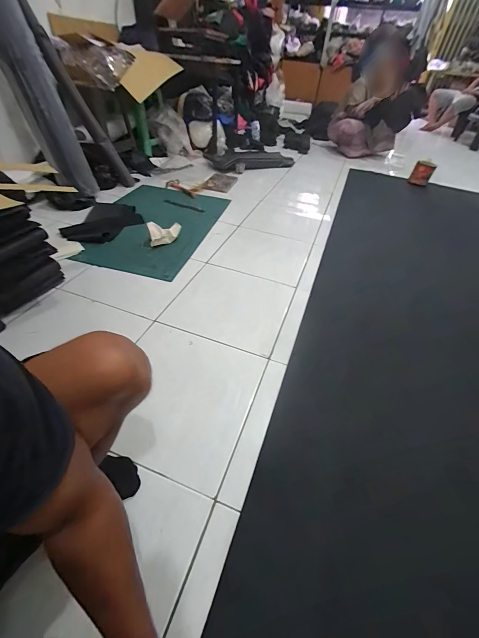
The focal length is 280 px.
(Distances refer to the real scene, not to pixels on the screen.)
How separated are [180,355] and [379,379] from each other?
55.4 cm

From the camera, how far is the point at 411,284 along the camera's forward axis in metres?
2.39

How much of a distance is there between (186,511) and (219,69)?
278.6 cm

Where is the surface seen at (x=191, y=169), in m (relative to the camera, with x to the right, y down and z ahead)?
(-0.360, -1.129, 2.111)

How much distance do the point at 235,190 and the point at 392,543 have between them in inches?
74.29

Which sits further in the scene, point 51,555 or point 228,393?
point 228,393

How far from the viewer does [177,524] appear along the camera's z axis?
542 millimetres

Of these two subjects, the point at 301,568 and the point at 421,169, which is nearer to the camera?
the point at 301,568

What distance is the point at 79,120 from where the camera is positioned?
1667 mm

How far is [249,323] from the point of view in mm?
965

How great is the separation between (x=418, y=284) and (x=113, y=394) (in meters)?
2.65

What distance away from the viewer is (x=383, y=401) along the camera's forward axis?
27.76 inches

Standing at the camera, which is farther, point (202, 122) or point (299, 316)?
point (202, 122)

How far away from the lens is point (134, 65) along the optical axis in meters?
1.65

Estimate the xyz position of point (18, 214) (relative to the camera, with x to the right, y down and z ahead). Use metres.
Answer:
(-0.690, -0.326, 0.875)

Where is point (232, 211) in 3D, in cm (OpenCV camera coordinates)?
(-3.8, -63.2, 163.8)

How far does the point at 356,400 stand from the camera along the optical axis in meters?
0.73

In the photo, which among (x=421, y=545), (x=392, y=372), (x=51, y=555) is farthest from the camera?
(x=392, y=372)

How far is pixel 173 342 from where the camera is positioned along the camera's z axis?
88.2cm

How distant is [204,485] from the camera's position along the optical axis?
594 mm

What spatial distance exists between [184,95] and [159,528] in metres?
2.67

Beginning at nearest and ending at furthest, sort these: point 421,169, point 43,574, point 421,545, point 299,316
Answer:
point 43,574 → point 421,545 → point 299,316 → point 421,169

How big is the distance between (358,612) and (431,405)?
42.7 centimetres
